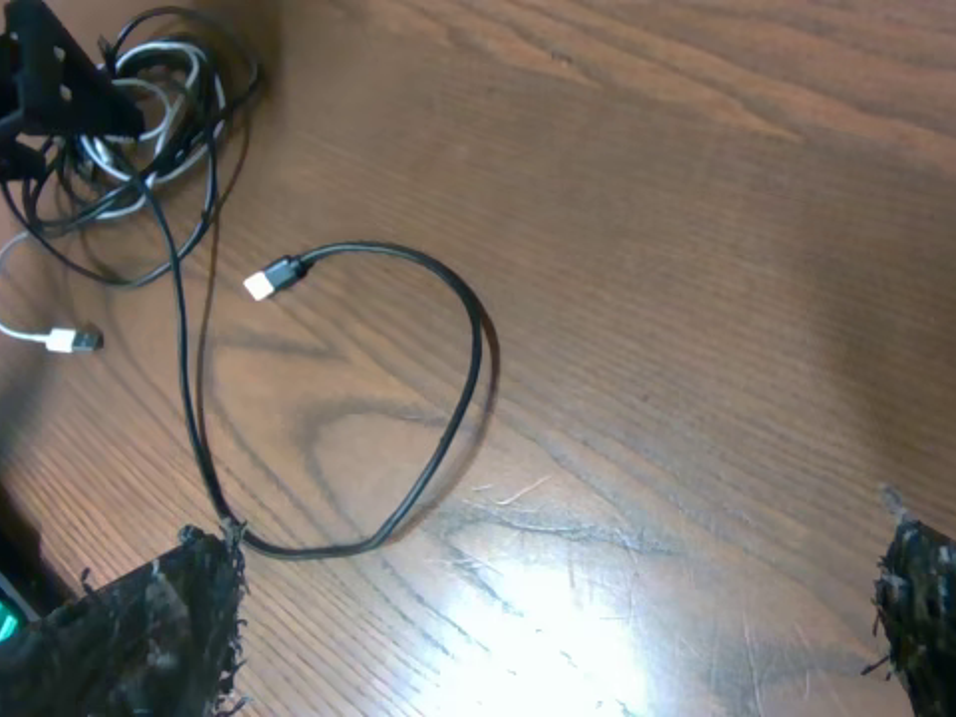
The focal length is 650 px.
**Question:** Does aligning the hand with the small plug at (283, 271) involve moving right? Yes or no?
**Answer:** no

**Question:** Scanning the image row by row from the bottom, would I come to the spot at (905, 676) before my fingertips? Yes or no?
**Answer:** yes

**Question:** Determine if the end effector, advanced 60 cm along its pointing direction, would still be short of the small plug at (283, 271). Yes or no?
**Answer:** no

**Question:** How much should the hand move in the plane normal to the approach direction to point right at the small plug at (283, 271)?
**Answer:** left 15.0 cm; down 3.7 cm

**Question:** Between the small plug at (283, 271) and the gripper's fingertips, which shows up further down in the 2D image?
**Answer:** the gripper's fingertips

